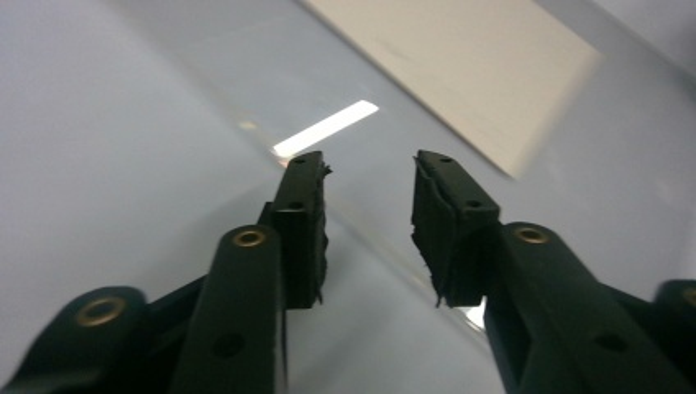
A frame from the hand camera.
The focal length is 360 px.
The surface at (376, 224) appears at a camera distance of 6.5 inches.
From the viewpoint of this photo, the surface at (222, 132) is 6.4 inches away.
Measured point to point, the surface at (222, 132) and the surface at (376, 224) are 3.3 inches apart.
